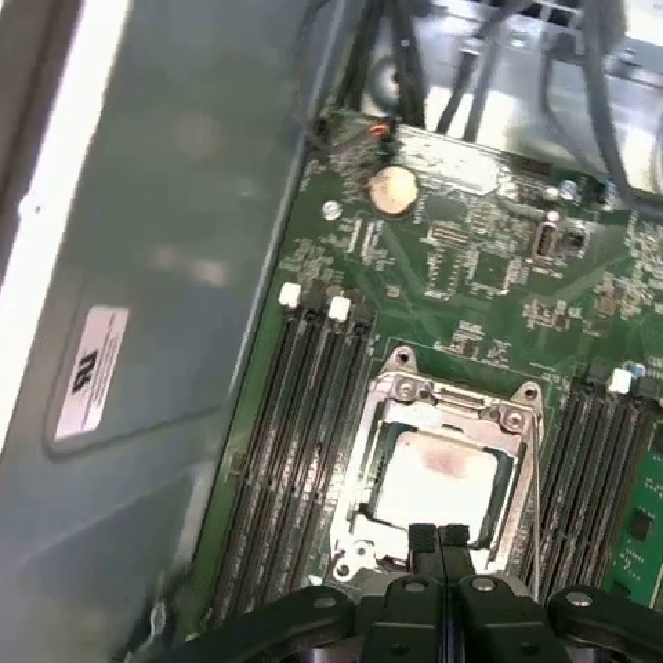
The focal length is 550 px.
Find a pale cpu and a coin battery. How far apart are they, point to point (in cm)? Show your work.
Pale cpu: pixel (437, 477), depth ≈ 22.3 cm
Coin battery: pixel (392, 188), depth ≈ 22.7 cm
Offset across the image ≈ 12.0 cm
Depth offset = 22.7 - 22.3 = 0.4 cm
Total distance = √(offset across the image² + depth offset²) = √(12.0² + 0.4²) = 12.0 cm
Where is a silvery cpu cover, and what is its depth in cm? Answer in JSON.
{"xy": [384, 416], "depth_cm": 22.5}
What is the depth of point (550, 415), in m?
0.23
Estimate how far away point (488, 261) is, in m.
0.23
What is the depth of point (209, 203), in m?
0.16
